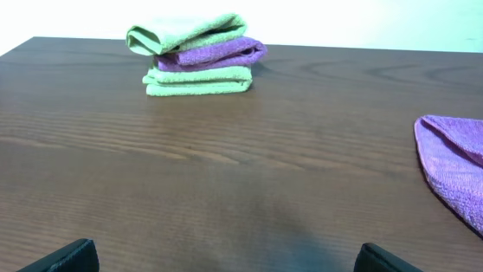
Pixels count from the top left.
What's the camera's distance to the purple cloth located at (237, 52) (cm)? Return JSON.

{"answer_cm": 41.4}

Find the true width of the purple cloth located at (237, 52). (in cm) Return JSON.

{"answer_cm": 3.2}

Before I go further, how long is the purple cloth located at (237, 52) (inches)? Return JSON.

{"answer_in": 6.4}

